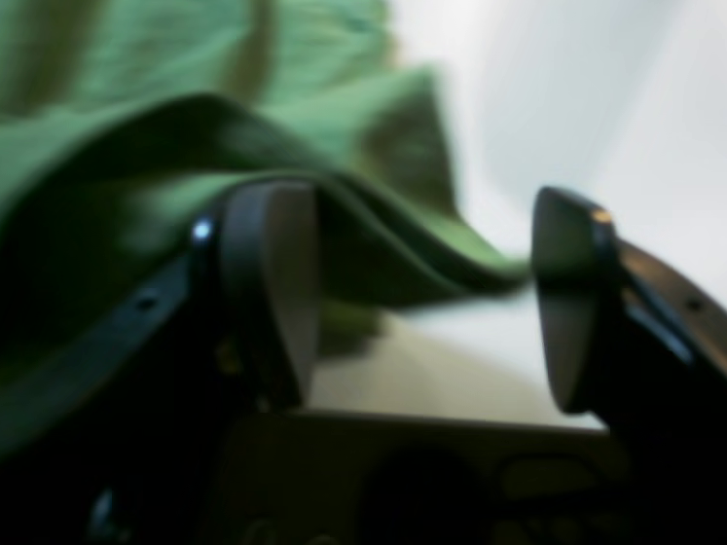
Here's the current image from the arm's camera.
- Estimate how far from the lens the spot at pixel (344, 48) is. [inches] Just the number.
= 9.6
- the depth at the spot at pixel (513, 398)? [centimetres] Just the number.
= 19.6
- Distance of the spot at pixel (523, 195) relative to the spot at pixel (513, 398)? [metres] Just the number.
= 0.095
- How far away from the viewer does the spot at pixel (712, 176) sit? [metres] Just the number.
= 0.264
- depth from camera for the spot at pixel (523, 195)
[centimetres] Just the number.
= 23.8
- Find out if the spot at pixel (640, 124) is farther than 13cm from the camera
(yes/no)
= yes
